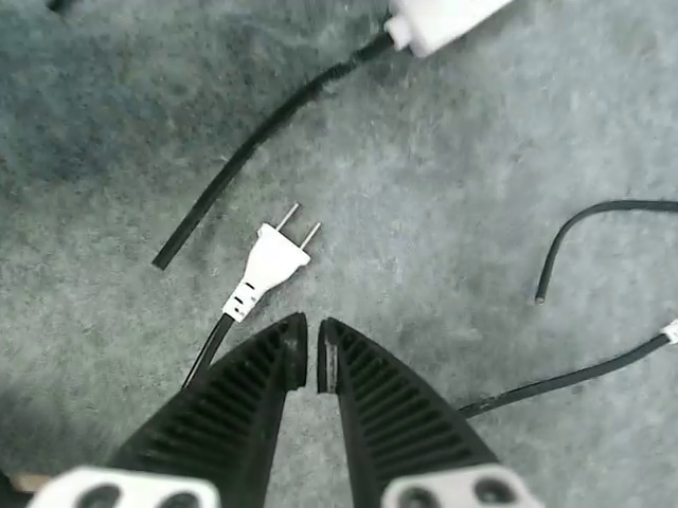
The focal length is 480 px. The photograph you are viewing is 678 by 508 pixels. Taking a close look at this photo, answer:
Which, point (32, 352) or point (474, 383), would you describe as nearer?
point (32, 352)

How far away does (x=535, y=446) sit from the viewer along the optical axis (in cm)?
23.7

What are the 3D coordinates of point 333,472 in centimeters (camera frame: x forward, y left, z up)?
(21.6, 0.7, -9.8)

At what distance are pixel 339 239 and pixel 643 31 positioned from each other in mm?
174

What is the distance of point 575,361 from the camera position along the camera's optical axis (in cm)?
23.7

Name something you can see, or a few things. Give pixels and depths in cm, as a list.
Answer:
- white two-prong plug (270, 259): 18.9 cm

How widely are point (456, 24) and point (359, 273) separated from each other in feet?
0.35

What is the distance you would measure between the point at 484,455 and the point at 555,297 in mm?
166

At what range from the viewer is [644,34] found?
0.734 feet

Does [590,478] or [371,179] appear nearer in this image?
[371,179]

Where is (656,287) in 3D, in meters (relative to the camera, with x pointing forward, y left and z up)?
(0.243, -0.156, -0.017)

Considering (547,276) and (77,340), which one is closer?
(77,340)

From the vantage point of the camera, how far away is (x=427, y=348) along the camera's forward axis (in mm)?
218

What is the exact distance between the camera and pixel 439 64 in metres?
0.20

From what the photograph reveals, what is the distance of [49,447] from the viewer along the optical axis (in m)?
0.19

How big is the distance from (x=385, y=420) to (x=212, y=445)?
0.03 metres

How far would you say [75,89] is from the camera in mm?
181

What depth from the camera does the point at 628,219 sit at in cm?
23.4
